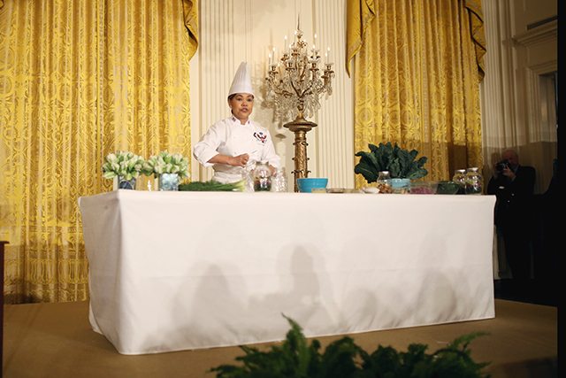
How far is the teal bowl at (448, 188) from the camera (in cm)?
250.6
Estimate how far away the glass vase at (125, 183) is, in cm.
209.2
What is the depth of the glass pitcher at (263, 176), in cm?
213.9
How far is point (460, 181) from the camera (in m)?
2.55
